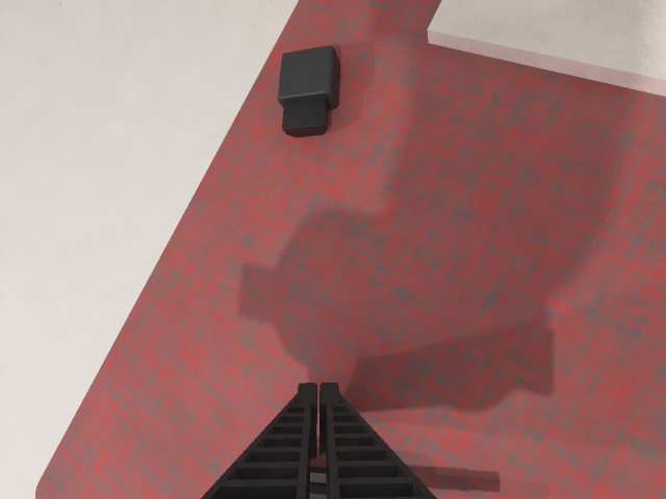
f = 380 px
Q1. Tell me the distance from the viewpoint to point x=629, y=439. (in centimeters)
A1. 12cm or so.

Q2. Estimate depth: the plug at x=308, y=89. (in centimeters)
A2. Looks like 17cm.

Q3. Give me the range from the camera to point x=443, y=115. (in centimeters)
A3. 16cm or so.

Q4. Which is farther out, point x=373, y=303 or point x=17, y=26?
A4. Point x=17, y=26 is farther.

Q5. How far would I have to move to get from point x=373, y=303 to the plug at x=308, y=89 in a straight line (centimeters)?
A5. It's about 10cm.

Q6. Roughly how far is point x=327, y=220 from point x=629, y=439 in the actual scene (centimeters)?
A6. I get 13cm.

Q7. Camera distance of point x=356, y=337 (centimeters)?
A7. Around 16cm.

